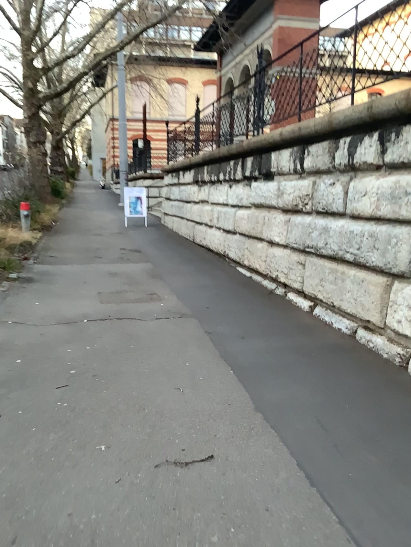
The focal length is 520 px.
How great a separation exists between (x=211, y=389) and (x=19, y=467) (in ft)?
4.63

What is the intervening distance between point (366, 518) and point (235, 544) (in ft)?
2.01

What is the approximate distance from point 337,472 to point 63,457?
143cm

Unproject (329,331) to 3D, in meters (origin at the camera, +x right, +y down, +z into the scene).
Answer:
(1.20, 0.56, 5.00)

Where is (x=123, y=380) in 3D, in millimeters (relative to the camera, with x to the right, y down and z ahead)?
(-599, 783, 3772)

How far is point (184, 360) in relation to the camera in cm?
418

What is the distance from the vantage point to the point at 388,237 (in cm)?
440

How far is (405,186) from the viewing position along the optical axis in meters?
4.25

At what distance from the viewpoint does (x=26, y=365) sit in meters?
3.99

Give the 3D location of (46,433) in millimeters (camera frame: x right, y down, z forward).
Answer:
(-931, 936, 2997)

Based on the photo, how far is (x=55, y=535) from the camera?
216 cm

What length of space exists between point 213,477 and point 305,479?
1.50 feet

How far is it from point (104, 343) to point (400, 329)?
2492 mm

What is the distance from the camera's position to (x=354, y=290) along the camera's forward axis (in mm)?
4855

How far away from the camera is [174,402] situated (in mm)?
3430

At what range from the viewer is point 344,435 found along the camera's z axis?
9.78ft

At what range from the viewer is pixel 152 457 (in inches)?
109

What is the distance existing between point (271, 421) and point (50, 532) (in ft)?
4.81
